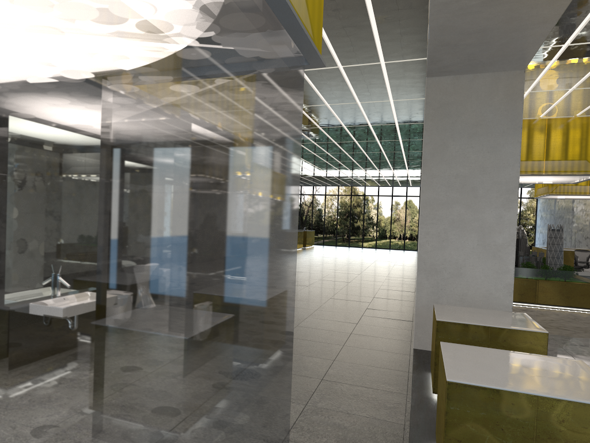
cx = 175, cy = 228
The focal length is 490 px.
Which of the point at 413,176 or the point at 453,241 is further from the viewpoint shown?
the point at 413,176

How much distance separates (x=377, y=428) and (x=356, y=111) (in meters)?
11.6

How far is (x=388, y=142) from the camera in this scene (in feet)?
68.8

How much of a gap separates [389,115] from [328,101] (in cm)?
284

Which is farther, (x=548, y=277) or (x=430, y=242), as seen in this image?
(x=548, y=277)

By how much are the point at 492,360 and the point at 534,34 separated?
17.4 feet

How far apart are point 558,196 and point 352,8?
2372cm

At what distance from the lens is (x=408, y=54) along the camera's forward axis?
9.94 meters

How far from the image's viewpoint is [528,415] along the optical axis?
3.99m

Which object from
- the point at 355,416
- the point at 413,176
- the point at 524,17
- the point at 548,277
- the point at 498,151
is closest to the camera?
the point at 355,416

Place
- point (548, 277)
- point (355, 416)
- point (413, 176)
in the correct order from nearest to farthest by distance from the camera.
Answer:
1. point (355, 416)
2. point (548, 277)
3. point (413, 176)

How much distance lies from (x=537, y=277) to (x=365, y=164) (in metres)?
14.4

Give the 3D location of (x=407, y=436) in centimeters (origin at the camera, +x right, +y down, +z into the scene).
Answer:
(269, 242, 573)

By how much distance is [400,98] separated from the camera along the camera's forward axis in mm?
13453

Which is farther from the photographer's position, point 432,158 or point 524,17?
point 432,158

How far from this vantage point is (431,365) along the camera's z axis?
315 inches

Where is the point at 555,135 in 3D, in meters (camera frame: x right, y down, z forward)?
(11.69, -2.86, 15.13)

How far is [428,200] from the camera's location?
9.67m

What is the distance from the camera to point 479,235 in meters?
9.31

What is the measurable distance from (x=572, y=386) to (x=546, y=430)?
0.54 m

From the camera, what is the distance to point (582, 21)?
8.04 meters

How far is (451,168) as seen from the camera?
9502 mm

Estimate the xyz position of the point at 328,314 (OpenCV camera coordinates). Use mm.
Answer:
(4045, 2264, 13011)
